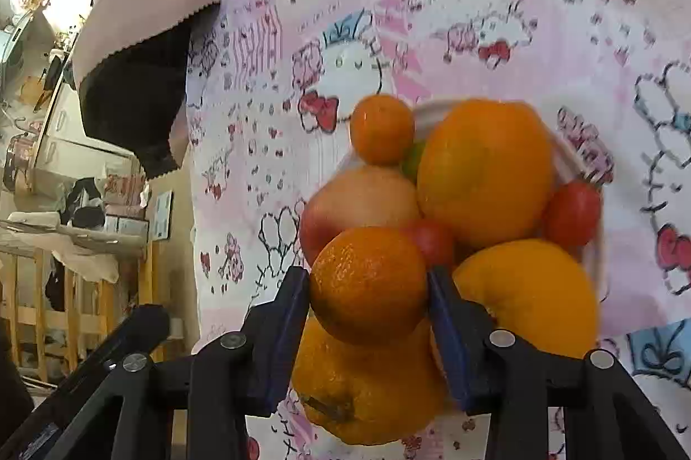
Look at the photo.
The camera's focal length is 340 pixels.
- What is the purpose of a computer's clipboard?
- The clipboard temporarily stores copied or cut data so that it can be pasted elsewhere.
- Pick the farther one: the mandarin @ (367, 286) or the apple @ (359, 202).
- The apple
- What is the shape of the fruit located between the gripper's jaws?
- Round, nearly spherical
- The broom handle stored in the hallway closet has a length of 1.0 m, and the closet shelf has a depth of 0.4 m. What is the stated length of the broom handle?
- 1.0 m
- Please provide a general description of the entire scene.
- A black gripper is positioned above a plate of assorted fruit, with an orange fruit between its jaws. The plate rests on a pale cloth decorated with cartoon cats, bows and pink patterns. A cluttered area of the room with wooden furniture is visible on the left.
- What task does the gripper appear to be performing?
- The gripper appears to be picking up or placing a piece of fruit at a plate.
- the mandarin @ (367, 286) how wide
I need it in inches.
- About 1.6 inches
